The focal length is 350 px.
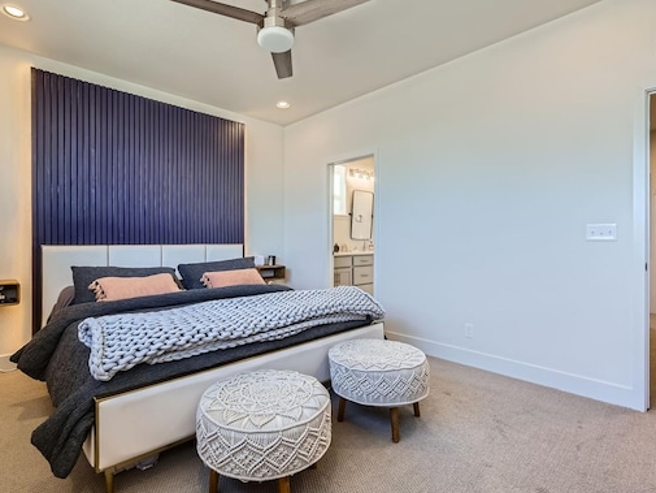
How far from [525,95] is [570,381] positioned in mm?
2244

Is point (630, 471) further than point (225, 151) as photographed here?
No

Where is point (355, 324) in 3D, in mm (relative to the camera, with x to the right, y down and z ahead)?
(190, 573, 2533)

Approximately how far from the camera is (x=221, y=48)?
297cm

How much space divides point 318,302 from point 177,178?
250 cm

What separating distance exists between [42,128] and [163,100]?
1239 millimetres

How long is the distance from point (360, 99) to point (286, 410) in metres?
3.61

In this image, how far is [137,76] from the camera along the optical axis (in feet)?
11.1

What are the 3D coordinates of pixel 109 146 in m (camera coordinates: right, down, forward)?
(-2.18, -0.99, 3.32)

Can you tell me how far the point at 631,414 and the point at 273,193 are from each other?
4.14 meters

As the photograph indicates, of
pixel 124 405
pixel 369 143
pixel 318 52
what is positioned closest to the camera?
pixel 124 405

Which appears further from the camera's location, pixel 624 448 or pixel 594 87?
pixel 594 87

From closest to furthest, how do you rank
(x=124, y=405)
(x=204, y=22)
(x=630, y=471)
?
(x=124, y=405) < (x=630, y=471) < (x=204, y=22)

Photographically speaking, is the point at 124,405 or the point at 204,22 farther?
the point at 204,22

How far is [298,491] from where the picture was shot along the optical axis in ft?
4.94

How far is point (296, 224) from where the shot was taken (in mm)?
4815

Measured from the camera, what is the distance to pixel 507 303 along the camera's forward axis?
9.85ft

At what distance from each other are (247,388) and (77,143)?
9.87 ft

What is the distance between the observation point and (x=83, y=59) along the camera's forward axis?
3.05 meters

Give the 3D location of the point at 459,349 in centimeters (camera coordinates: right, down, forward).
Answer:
(120, 95, 326)

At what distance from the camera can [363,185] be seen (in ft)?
21.0

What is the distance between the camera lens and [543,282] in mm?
2829

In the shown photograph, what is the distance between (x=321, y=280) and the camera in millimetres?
4519
